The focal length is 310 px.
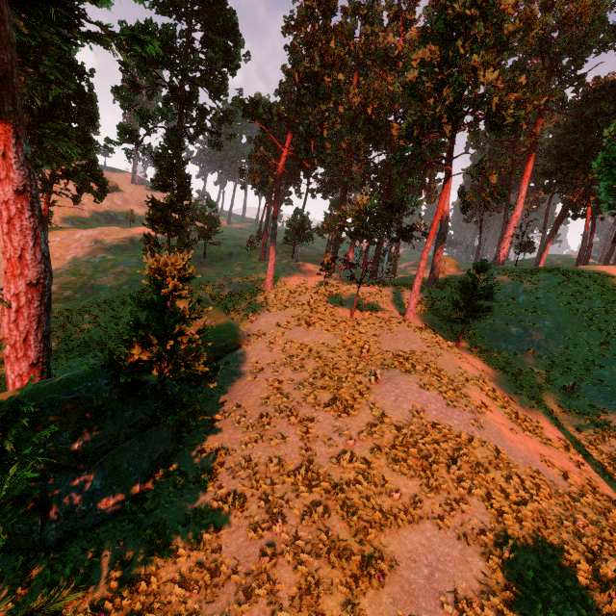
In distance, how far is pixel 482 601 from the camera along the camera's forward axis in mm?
8195

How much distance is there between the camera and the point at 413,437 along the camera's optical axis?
1228 centimetres

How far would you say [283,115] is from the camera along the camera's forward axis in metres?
32.2

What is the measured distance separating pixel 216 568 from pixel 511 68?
57235 millimetres

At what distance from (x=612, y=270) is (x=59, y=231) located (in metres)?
72.5

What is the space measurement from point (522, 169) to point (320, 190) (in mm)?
42004

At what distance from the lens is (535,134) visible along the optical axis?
127ft

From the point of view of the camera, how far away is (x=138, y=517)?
1096 cm

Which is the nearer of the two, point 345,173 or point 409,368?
point 409,368

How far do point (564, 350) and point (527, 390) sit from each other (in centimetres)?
605

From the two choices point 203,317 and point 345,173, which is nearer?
point 203,317

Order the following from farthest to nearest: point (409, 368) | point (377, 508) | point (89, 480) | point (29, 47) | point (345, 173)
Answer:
1. point (345, 173)
2. point (29, 47)
3. point (409, 368)
4. point (89, 480)
5. point (377, 508)

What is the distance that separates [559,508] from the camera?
11125 mm

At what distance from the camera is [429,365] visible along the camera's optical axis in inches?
656

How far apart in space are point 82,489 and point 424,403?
1389cm

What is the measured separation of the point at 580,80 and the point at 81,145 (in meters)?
59.5

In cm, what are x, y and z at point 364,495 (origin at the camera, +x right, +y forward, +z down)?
(192, 1051, 639)

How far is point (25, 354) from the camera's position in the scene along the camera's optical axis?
13008mm

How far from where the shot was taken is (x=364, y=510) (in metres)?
10.1

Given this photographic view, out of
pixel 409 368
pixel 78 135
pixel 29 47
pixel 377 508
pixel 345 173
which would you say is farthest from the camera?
pixel 345 173

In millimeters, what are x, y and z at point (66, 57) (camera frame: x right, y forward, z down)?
(-21087, 26938, -21929)

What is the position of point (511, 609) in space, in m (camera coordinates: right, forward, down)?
(5.31, 8.03, 7.87)

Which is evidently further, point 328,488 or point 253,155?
point 253,155
